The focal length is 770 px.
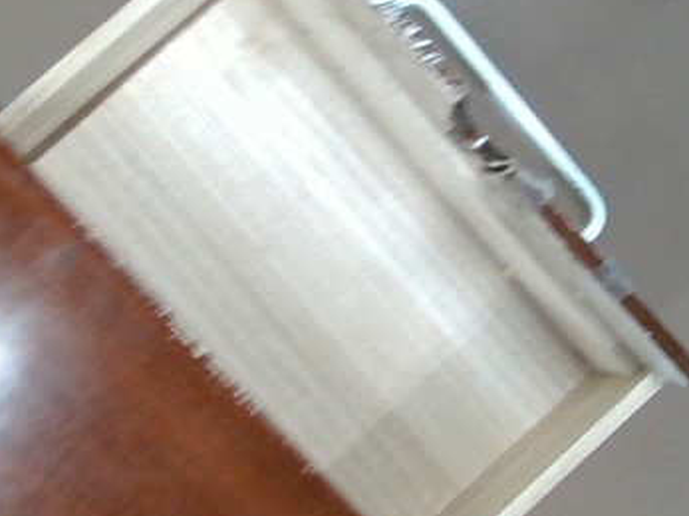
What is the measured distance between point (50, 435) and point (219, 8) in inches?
9.69

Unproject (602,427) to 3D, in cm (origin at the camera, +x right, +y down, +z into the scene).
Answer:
(13.4, 8.9, 41.1)

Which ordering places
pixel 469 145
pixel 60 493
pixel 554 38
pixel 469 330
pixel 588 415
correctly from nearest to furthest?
pixel 60 493 < pixel 469 145 < pixel 588 415 < pixel 469 330 < pixel 554 38

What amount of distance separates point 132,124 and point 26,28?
167 mm

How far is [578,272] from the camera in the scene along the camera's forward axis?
0.399m

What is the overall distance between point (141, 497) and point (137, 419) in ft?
0.115

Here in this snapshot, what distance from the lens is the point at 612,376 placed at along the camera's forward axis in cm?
43.9

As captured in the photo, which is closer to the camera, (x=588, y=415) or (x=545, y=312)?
(x=588, y=415)

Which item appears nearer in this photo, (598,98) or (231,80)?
(231,80)

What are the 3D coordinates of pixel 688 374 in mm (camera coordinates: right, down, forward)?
(169, 58, 394)

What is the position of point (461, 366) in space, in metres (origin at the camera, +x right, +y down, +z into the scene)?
(0.067, 0.063, 0.449)

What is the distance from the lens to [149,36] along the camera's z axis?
40.4cm

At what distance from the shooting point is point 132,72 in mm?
422

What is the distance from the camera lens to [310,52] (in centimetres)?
43.6

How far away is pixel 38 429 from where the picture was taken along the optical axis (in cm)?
32.4

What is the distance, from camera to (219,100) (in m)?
0.430

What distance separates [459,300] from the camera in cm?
44.9

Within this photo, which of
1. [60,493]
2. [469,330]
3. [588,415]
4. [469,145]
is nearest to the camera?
[60,493]

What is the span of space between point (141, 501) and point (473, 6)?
406mm

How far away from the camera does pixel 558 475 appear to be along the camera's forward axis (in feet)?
1.334

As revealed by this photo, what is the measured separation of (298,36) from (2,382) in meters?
0.243

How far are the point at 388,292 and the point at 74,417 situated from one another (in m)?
0.192
